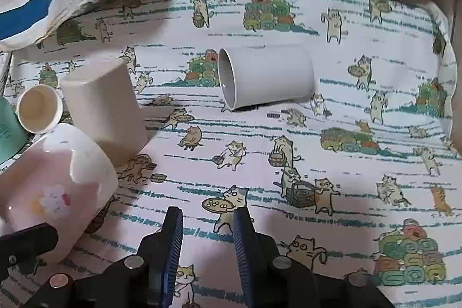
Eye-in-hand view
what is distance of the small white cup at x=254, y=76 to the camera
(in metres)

Looks like 0.280 m.

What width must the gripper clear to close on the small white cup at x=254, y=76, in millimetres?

Best guess: 68 mm.

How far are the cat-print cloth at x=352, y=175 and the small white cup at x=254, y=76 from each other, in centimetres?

Roughly 15.4 cm in a straight line.

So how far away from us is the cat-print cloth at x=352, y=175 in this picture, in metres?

Maybe 0.219 m.

